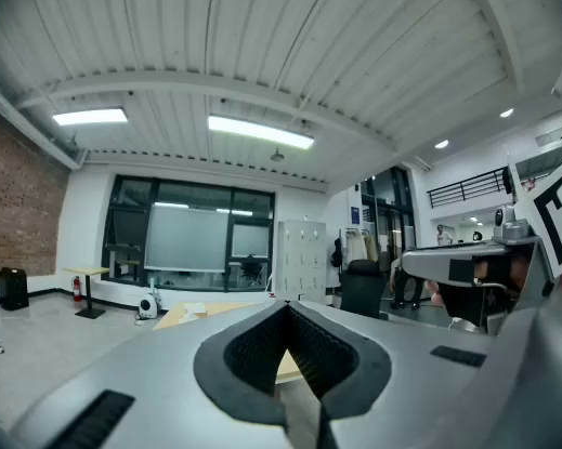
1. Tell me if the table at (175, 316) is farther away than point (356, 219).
no
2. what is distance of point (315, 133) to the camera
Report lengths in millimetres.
It's about 2322 mm away.
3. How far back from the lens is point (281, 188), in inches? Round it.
Approximately 149 in.
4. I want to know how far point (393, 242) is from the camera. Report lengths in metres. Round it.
4.82 m or so.
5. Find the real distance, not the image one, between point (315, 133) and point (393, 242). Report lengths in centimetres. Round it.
Just about 454 cm.
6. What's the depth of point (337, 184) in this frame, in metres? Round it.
Approximately 3.81 m.
